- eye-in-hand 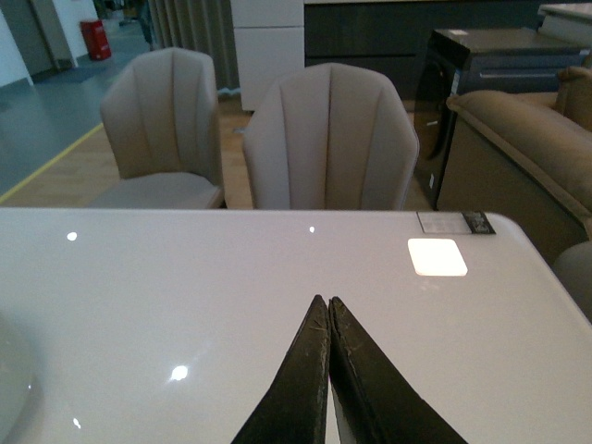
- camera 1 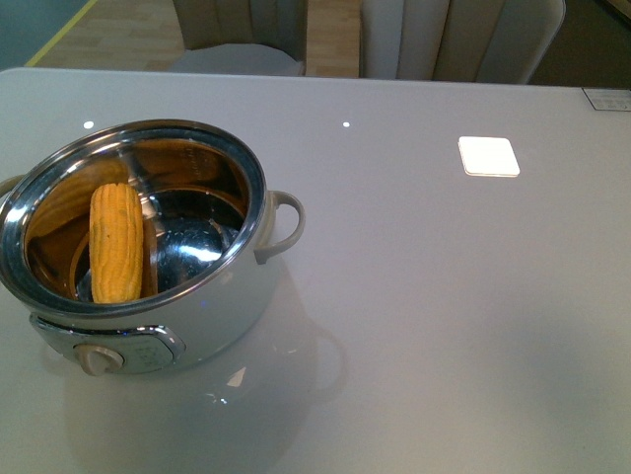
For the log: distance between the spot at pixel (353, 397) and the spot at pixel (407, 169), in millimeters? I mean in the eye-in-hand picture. 954 millimeters
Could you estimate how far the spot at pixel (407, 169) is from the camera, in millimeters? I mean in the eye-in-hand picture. 964 millimeters
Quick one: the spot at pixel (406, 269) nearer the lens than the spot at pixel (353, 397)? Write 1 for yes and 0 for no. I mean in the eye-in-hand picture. 0
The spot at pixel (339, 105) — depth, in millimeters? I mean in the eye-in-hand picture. 988 millimeters
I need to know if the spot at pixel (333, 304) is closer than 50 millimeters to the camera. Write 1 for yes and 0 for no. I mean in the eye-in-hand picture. 0
